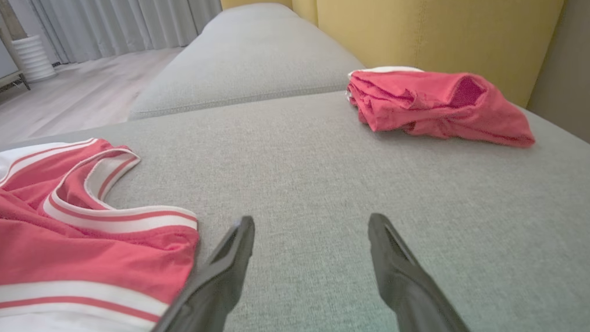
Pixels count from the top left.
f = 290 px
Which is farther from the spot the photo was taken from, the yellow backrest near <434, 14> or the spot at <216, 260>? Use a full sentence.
Ranking the yellow backrest near <434, 14> and the spot at <216, 260> by depth, the farther comes out as the yellow backrest near <434, 14>.
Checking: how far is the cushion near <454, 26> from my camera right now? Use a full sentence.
In this image, the depth of the cushion near <454, 26> is roughly 53.2 centimetres.
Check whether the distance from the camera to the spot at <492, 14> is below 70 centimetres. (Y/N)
Y.
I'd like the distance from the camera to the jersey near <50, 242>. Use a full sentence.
The z-distance from the camera to the jersey near <50, 242> is 16.8 centimetres.
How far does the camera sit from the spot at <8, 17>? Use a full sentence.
Seen from the camera, the spot at <8, 17> lies at a depth of 258.9 centimetres.
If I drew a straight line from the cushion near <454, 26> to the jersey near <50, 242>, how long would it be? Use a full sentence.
Taking depth into account, the cushion near <454, 26> and the jersey near <50, 242> are 63.9 centimetres apart.
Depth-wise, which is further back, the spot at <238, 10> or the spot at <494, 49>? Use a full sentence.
Measured from the camera, the farther of the spot at <238, 10> and the spot at <494, 49> is the spot at <238, 10>.
